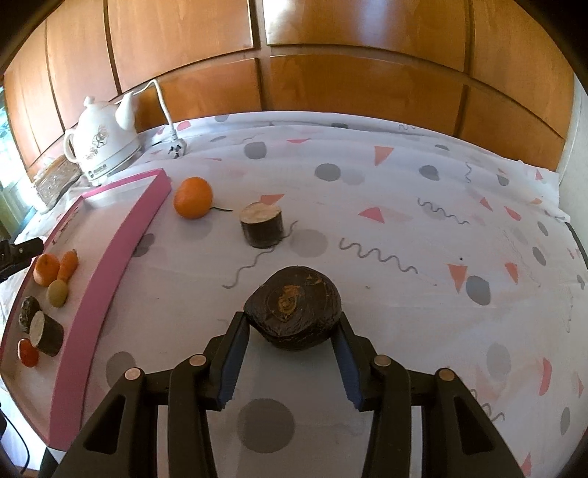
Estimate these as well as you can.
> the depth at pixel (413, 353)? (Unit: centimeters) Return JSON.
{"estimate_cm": 11.6}
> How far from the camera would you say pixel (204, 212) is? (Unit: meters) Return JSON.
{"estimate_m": 0.203}
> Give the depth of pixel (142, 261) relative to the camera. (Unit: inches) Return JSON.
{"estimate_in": 6.7}
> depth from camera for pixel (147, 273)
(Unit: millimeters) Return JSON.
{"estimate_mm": 162}
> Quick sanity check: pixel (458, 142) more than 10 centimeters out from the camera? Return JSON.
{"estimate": true}
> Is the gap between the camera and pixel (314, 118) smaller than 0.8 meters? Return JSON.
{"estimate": true}
